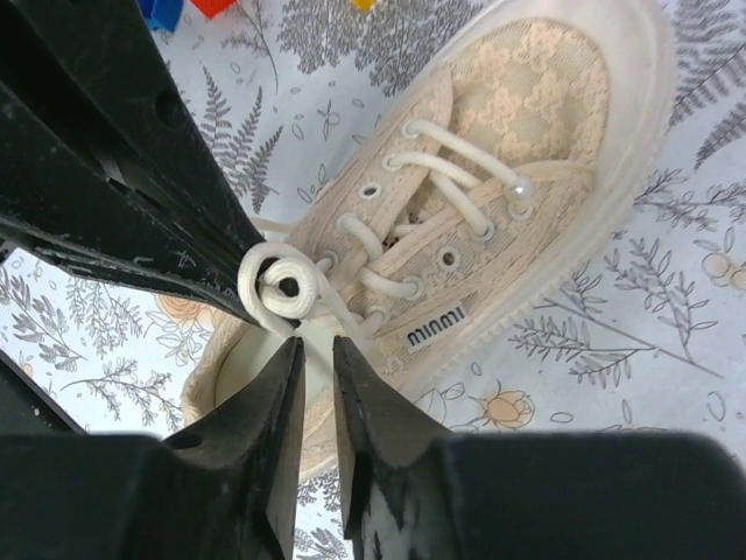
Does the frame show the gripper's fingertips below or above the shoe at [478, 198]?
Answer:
below
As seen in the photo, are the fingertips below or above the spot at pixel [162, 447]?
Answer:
above
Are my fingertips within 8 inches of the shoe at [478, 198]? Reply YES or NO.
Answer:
YES
